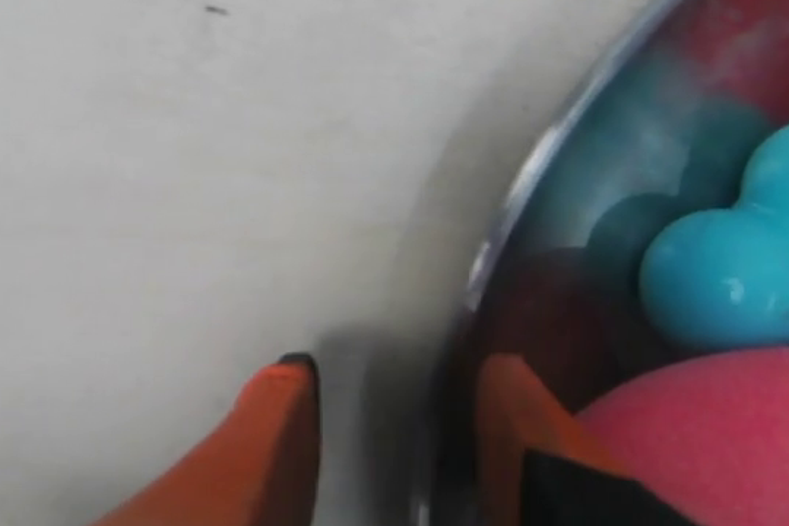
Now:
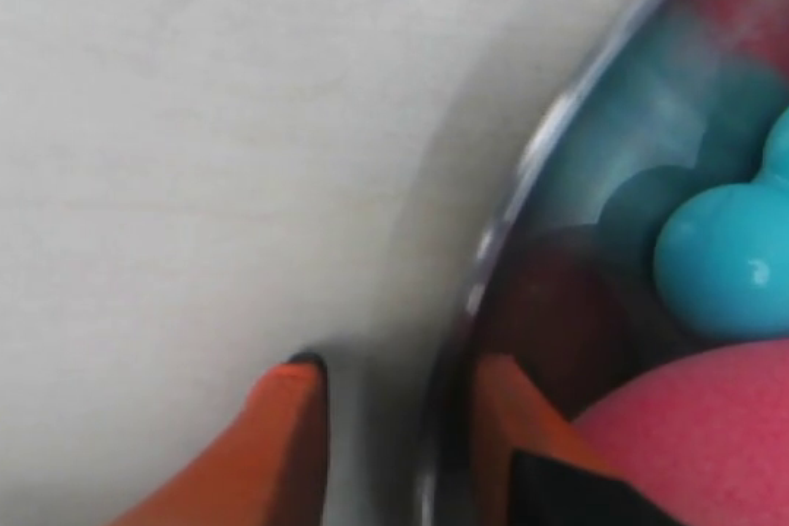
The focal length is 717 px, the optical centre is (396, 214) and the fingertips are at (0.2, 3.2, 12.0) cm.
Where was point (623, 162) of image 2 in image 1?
[610, 189]
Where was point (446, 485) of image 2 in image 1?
[444, 485]
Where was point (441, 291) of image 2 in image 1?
[437, 313]
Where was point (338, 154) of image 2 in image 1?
[342, 186]
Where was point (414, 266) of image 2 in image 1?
[409, 286]
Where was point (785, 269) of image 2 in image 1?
[759, 287]
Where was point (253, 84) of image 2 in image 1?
[267, 124]
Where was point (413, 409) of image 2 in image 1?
[410, 415]
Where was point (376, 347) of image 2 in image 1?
[374, 360]
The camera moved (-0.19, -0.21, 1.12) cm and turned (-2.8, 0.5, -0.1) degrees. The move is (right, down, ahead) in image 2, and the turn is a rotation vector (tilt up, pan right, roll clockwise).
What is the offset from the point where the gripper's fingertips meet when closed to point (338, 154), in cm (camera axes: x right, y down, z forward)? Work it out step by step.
Match in image 1: (342, 186)
Lens distortion: small
Corrected for the turn = (342, 186) rotated by (2.8, -0.5, 0.1) degrees = (336, 151)
Shift in y = 151 - 154 = -3 px, too small to triangulate
Estimated depth: about 10.9 cm
Right of the camera = (x - centre x) * depth / focal length = (338 - 396) * 10.9 / 717 = -0.9 cm
Down from the camera = (y - centre y) * depth / focal length = (154 - 214) * 10.9 / 717 = -0.9 cm
From the fingertips = (right, down, depth) - fingertips = (-0.9, -0.9, 10.9) - (0.2, 3.2, 12.0) = (-1.1, -4.1, -1.1) cm
Is that point where the fingertips would close? no
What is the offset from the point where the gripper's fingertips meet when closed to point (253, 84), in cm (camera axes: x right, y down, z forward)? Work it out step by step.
Match in image 1: (267, 124)
Lens distortion: small
Corrected for the turn = (267, 124) rotated by (2.8, -0.5, 0.1) degrees = (260, 88)
Shift in x = 260 - 253 = 7 px, too small to triangulate
Estimated depth: about 10.3 cm
Right of the camera = (x - centre x) * depth / focal length = (253 - 396) * 10.3 / 717 = -2.1 cm
Down from the camera = (y - centre y) * depth / focal length = (84 - 214) * 10.3 / 717 = -1.9 cm
From the fingertips = (right, down, depth) - fingertips = (-2.1, -1.9, 10.3) - (0.2, 3.2, 12.0) = (-2.3, -5.1, -1.7) cm
Is that point where the fingertips would close? no
